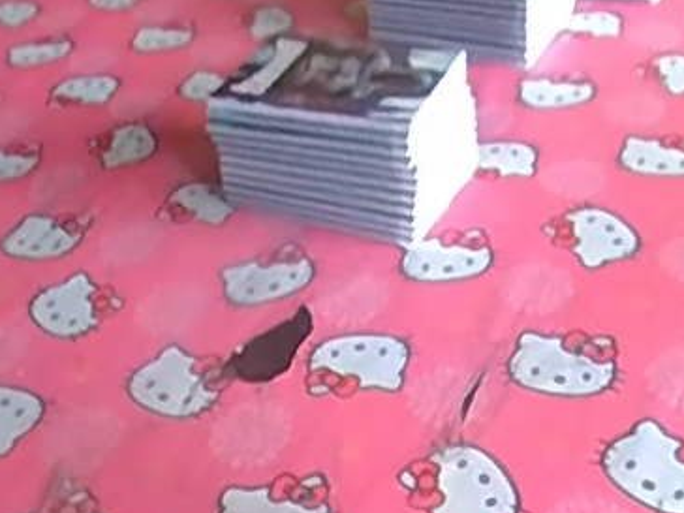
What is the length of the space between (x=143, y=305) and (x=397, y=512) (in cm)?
34.1

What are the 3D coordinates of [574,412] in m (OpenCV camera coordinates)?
(0.175, 0.118, 0.839)

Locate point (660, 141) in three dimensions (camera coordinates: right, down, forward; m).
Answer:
(0.321, -0.115, 1.130)

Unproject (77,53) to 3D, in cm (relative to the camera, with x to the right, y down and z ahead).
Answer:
(-35.1, -27.0, 147.0)

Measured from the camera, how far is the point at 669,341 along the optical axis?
0.90 m

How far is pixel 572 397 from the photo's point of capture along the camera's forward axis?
857mm

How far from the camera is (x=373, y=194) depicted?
1019mm

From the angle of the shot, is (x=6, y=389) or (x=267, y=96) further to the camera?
(x=267, y=96)

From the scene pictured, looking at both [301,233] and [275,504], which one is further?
[301,233]

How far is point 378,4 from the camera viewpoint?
4.468 feet

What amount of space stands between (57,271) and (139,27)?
1.912ft

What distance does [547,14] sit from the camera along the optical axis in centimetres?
135.3

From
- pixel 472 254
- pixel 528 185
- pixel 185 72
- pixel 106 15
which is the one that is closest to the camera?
pixel 472 254

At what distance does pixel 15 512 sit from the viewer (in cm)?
80.3

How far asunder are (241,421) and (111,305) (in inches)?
8.45

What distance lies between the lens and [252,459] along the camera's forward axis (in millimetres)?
820

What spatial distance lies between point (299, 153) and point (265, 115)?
47 mm

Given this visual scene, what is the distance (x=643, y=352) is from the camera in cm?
88.6

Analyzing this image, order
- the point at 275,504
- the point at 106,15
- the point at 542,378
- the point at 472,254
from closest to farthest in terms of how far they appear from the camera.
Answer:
the point at 275,504 < the point at 542,378 < the point at 472,254 < the point at 106,15

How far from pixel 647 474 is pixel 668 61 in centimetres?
67.5

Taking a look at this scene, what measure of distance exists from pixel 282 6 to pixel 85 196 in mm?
480

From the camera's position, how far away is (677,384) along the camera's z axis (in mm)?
859

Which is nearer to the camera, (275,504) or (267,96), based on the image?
(275,504)
